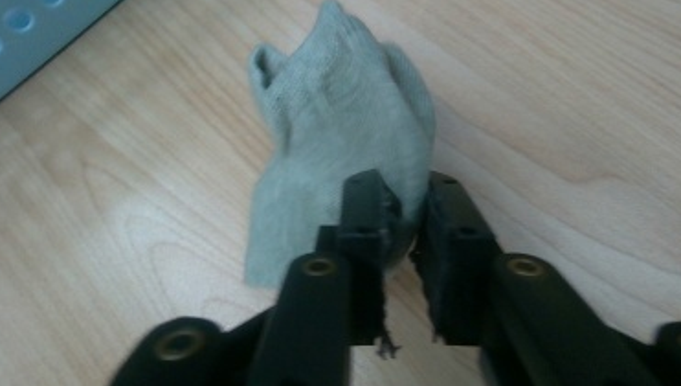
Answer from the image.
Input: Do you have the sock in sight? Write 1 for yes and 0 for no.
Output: 1
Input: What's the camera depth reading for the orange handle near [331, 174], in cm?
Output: Not found
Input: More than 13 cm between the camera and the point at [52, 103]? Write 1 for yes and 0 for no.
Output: 1
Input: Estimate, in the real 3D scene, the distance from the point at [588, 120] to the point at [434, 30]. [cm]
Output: 6.9
